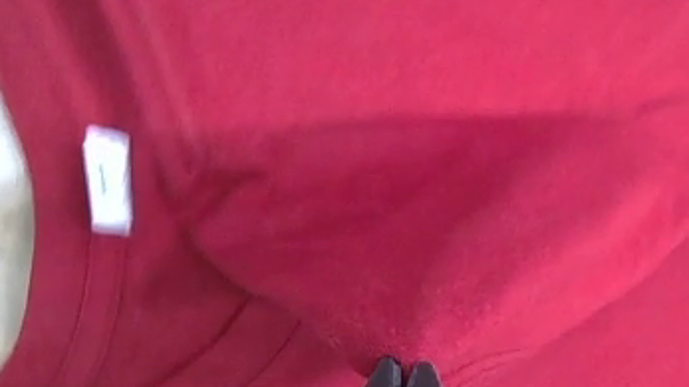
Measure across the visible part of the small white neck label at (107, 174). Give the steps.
True size ≈ 2.7 cm
Endpoints: (105, 127), (110, 232)
Size in pixels = √((110 - 105)² + (232 - 127)²) = 105 px
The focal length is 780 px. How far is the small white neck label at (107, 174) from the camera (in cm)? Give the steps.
Distance from the camera = focal length × true size / size in pixels = 780 × 2.7 / 105 = 20.1 cm
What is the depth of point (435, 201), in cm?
23.3
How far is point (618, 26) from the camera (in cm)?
26.5
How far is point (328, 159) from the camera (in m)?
0.223
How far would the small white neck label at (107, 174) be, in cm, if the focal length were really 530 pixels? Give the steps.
Distance from the camera = focal length × true size / size in pixels = 530 × 2.7 / 105 = 13.6 cm
